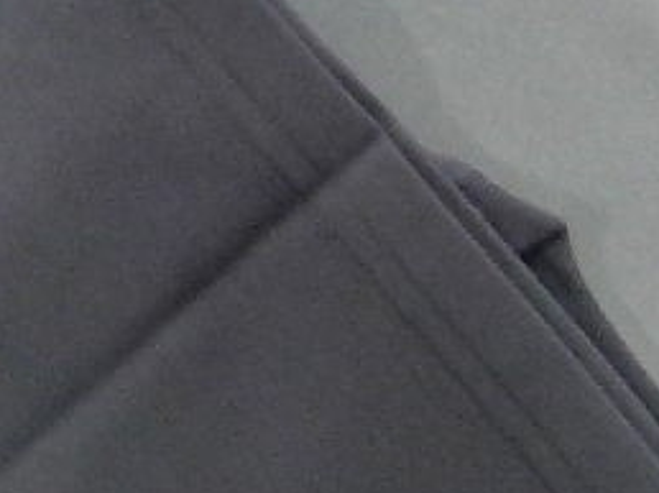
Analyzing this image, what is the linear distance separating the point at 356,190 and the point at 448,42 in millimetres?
35

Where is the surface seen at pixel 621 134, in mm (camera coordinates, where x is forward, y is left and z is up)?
(233, -56, 22)

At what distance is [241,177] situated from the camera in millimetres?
235

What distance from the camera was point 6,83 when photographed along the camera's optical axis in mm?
242

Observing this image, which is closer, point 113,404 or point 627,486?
point 627,486

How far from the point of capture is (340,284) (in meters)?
0.232

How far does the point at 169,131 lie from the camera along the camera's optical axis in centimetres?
23.7

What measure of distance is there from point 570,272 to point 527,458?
0.038m

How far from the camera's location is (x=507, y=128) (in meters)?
0.235

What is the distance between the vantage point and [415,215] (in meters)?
0.229

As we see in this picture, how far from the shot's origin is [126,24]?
0.239 metres

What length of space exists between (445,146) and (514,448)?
60 millimetres

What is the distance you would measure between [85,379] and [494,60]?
105mm

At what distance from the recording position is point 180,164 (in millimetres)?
236

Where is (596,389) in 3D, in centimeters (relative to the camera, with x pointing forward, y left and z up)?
(22.2, -4.9, -2.6)

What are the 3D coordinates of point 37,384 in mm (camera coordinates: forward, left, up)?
(243, 61, -29)

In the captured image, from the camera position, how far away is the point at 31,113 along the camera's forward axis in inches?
9.46

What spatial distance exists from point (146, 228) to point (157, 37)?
3.9 centimetres

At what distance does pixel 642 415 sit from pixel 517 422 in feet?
0.078
